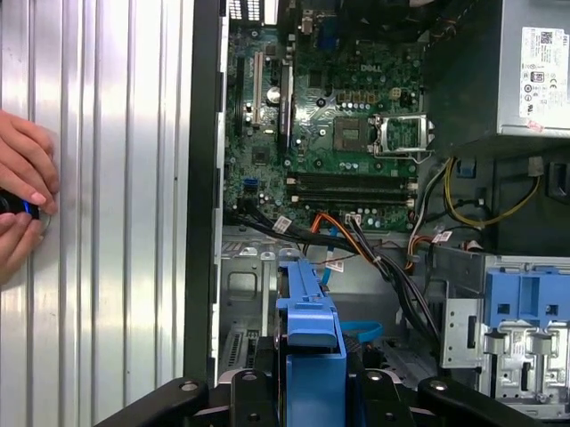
- Determine whether the surface at (468,51) or the surface at (166,305) is closer to the camera. Answer in JSON.
- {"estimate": "surface at (468,51)"}
- Measure the surface at (532,376) to the surface at (455,378), straight line. In inches, please. Answer in JSON.
- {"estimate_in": 2.4}
- Report the depth value at the surface at (135,84). In inches, please. Answer in JSON.
- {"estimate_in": 17.4}
